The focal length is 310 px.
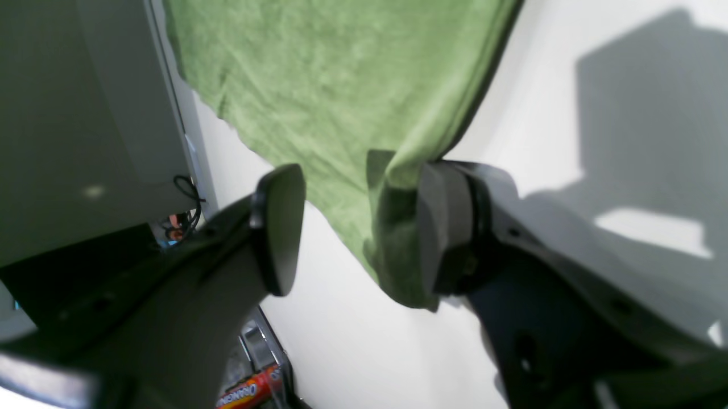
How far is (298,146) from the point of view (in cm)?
21.4

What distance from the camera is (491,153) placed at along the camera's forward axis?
0.099 m

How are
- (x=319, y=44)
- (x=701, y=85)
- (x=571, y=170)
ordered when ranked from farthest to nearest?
(x=319, y=44), (x=571, y=170), (x=701, y=85)

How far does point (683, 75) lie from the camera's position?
6.6cm

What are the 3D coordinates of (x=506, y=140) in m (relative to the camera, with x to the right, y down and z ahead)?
(0.044, -0.022, 0.099)

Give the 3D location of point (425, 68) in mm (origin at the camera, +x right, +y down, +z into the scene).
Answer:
(21, -52, 115)

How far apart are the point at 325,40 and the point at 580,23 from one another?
0.367 feet

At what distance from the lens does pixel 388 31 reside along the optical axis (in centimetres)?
12.1

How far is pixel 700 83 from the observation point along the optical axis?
0.212 ft

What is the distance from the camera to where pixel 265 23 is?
187 mm

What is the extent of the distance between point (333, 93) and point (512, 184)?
10.6 cm

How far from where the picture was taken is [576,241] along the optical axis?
0.095 m

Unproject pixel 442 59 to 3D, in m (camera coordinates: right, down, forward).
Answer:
(0.025, -0.052, 0.108)

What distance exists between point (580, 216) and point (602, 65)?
41mm

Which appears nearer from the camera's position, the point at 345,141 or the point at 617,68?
the point at 617,68

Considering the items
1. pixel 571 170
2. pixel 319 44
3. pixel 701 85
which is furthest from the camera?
pixel 319 44

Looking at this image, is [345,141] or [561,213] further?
[345,141]

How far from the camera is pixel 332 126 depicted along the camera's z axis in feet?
0.575

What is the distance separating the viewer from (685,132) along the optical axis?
0.227 feet

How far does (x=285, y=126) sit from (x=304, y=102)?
1.45 inches

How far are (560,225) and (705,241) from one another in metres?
0.032

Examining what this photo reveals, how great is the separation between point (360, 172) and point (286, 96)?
78mm
